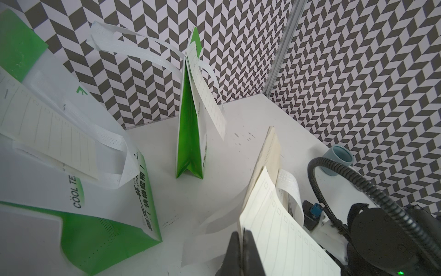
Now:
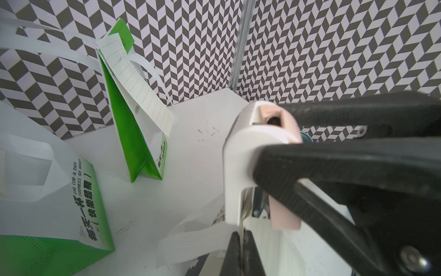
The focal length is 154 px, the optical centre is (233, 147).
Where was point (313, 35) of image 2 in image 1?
[364, 48]
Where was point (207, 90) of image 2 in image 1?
[243, 95]
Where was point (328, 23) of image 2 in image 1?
[385, 36]
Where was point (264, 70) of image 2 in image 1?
[303, 79]
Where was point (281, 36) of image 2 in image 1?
[327, 47]
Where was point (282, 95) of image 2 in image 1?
[319, 106]
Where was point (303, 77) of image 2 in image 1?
[346, 90]
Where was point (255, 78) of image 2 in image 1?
[292, 86]
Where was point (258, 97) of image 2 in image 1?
[292, 106]
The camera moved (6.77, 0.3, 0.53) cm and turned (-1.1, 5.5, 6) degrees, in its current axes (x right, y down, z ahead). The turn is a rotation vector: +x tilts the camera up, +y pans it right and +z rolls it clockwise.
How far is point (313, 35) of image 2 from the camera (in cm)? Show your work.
Same point in image 1: (364, 48)
Lens distortion: small, but non-square pixels can throw off triangulation
Estimated depth ≈ 50.8 cm
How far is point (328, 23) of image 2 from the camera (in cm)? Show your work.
Same point in image 1: (385, 36)
Lens distortion: small, but non-square pixels can throw off triangulation
Estimated depth ≈ 47.1 cm
